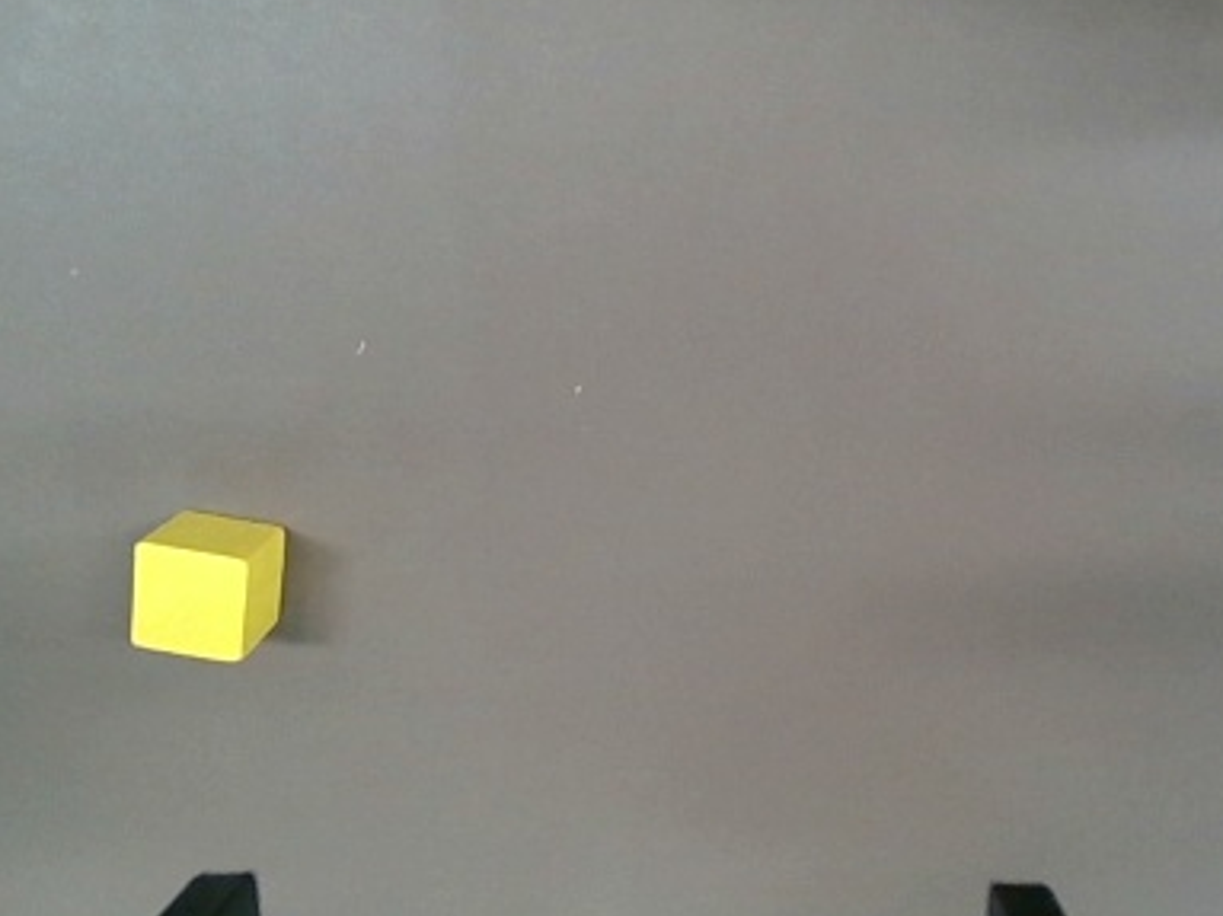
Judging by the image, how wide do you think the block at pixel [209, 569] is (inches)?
~2.4 in
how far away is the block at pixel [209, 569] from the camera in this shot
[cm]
~52.9 cm
